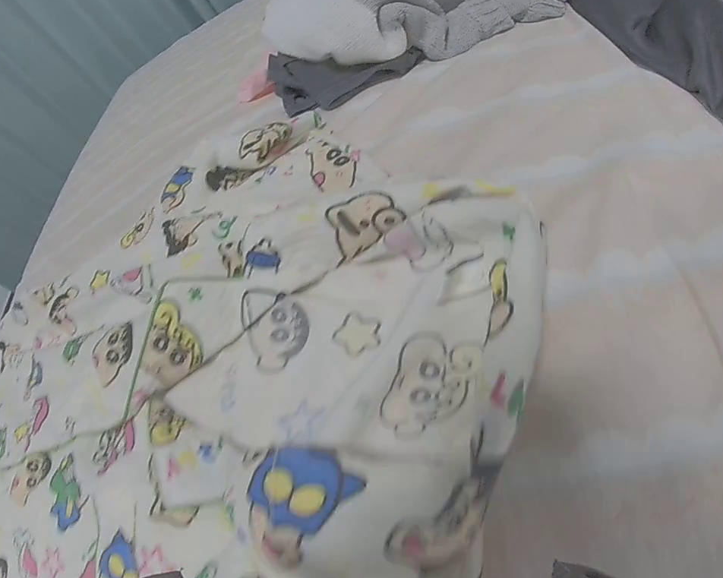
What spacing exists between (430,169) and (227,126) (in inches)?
10.80

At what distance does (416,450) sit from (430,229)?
10.3 centimetres

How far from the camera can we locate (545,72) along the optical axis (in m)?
0.26

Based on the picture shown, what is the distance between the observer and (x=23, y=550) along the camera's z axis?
0.20 meters

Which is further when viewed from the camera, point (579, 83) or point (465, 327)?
point (579, 83)

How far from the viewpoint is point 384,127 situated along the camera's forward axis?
0.28 m

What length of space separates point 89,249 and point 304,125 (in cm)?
31.1

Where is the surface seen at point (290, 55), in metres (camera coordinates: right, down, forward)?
(-0.060, -0.207, 0.330)

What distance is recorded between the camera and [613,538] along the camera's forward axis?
10.3 cm

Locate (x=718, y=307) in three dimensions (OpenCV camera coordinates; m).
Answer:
(0.149, 0.000, 0.131)

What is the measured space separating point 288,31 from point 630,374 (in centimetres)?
34.9

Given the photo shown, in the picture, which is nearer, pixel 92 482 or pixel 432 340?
pixel 432 340

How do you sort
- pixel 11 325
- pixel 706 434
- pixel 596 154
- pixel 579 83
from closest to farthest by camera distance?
pixel 706 434 < pixel 596 154 < pixel 579 83 < pixel 11 325

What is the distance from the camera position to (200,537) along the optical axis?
0.16m

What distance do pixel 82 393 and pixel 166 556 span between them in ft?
0.51

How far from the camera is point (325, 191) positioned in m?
0.26

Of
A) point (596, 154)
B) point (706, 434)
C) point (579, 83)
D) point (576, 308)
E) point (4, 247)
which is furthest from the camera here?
point (4, 247)

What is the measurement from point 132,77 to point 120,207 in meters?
0.83

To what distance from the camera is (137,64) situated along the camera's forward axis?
1.20m

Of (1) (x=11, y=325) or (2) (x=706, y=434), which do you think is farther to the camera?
(1) (x=11, y=325)

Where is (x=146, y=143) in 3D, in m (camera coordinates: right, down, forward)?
(-0.307, -0.222, 0.529)

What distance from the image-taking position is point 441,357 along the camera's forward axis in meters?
0.17

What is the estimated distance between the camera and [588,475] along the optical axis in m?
0.12
